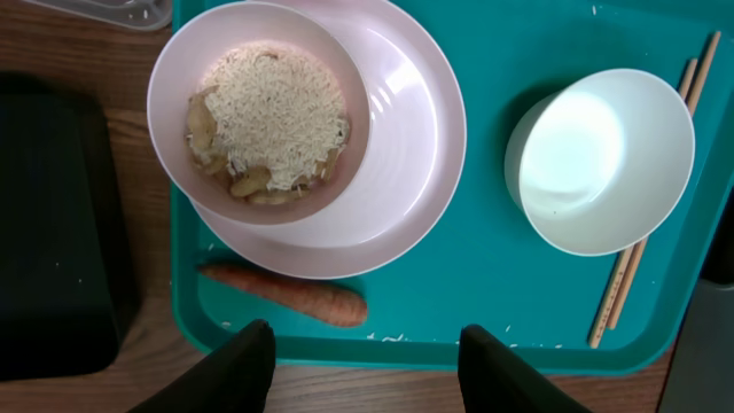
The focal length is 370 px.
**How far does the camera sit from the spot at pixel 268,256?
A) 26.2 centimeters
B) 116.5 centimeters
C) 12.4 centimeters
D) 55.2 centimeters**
A

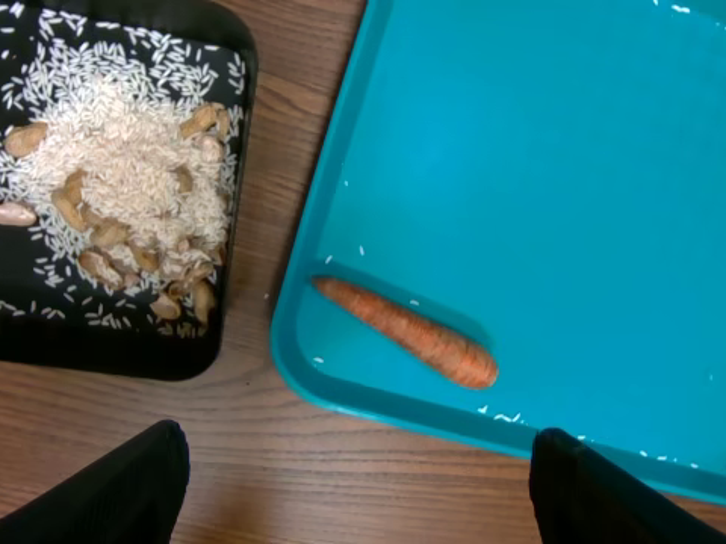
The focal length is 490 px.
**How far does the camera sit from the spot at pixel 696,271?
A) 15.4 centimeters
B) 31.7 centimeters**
B

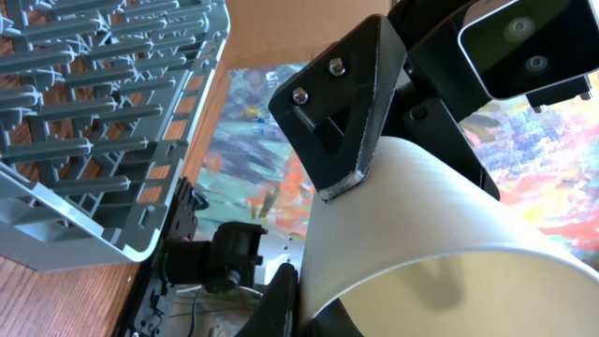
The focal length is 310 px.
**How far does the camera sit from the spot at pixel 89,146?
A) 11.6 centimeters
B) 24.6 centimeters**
B

